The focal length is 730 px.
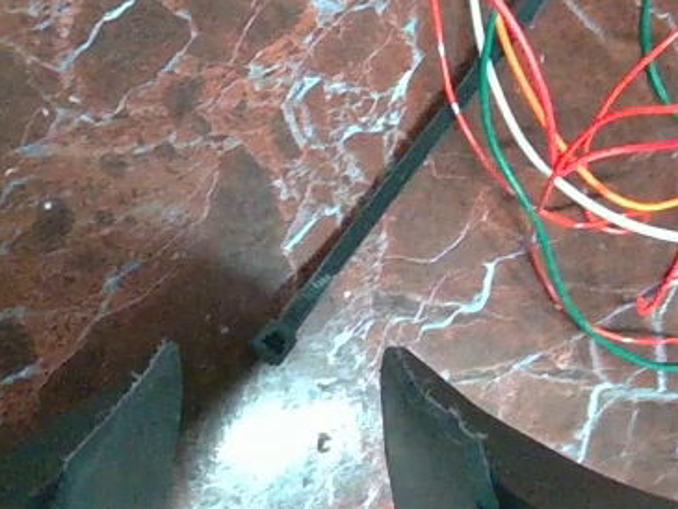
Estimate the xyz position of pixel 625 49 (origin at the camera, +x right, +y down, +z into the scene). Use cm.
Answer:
(8.2, -5.9, 21.7)

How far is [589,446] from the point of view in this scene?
0.22 metres

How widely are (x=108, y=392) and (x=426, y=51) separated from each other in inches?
4.48

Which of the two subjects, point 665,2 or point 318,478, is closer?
point 318,478

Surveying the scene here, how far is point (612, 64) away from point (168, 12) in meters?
0.13

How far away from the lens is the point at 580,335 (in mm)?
214

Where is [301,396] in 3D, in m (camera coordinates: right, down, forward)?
(-0.009, 0.033, 0.166)

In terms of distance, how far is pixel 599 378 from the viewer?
22.0 centimetres

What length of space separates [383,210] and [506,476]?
9.8 centimetres

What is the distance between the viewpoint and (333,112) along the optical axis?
0.17 m

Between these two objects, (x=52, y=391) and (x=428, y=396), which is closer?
(x=428, y=396)

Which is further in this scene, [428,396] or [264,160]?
[264,160]

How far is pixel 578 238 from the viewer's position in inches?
8.33

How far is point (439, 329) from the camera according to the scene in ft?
0.61

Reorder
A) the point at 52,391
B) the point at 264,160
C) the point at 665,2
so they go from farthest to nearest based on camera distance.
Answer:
the point at 665,2 > the point at 264,160 > the point at 52,391

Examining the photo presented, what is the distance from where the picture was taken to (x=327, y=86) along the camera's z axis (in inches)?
6.50

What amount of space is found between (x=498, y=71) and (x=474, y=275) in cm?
5.3

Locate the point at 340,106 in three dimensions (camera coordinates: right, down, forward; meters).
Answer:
(0.000, -0.034, 0.167)

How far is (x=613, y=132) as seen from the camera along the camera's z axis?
0.22m

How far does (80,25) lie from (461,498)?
0.356 ft

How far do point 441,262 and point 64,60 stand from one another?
0.10 m

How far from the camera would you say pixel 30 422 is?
13.4 centimetres

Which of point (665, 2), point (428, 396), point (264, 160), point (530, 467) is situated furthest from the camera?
point (665, 2)
